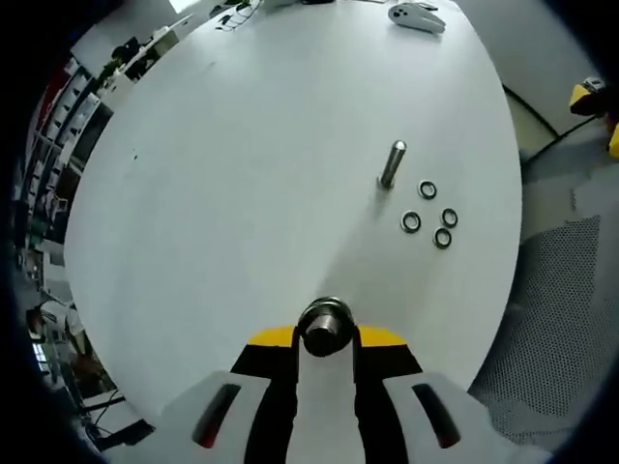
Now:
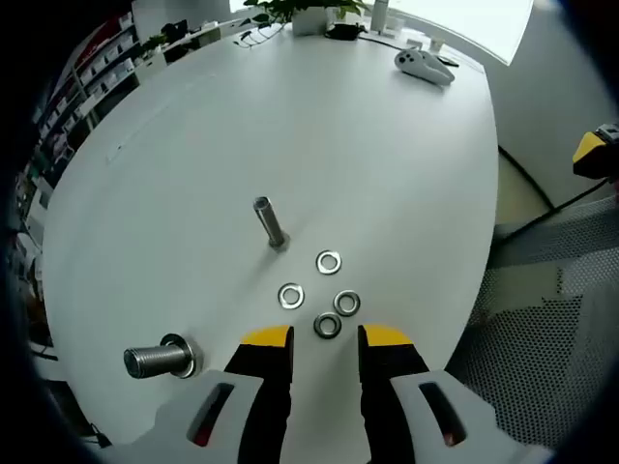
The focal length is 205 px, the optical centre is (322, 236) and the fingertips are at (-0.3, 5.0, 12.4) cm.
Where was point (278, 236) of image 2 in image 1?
[392, 174]
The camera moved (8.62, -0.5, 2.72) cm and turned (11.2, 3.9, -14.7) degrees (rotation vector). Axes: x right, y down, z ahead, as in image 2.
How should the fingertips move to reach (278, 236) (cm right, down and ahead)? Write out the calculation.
In image 1: (392, 174)
Lens distortion: too large to triangulate
Estimated depth ≈ 14.3 cm
Right of the camera = (x - centre x) * depth / focal length = (278 - 322) * 14.3 / 205 = -3.1 cm
Down from the camera = (y - centre y) * depth / focal length = (236 - 236) * 14.3 / 205 = 0.0 cm
Offset = (right, down, depth) - fingertips = (-3.1, 0.0, 14.3) - (-0.3, 5.0, 12.4) = (-2.8, -5.0, 1.9) cm
Between the fingers? no
